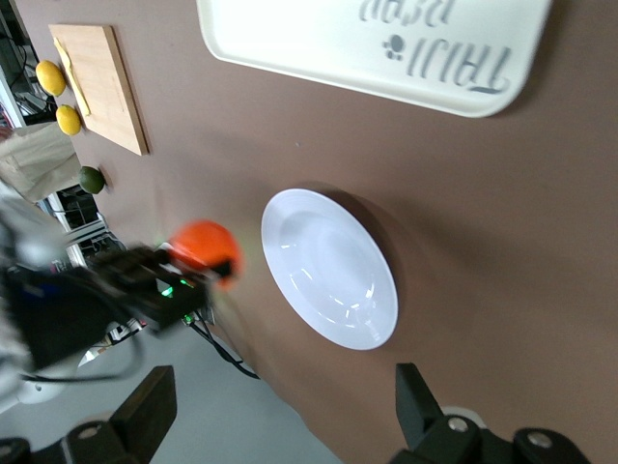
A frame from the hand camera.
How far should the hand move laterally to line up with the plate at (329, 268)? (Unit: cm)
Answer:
3.8cm to the right
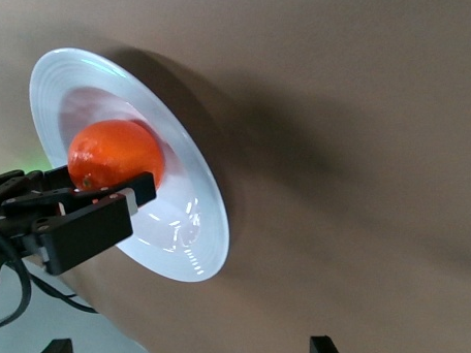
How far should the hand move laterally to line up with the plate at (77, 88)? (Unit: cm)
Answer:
9.6cm to the left
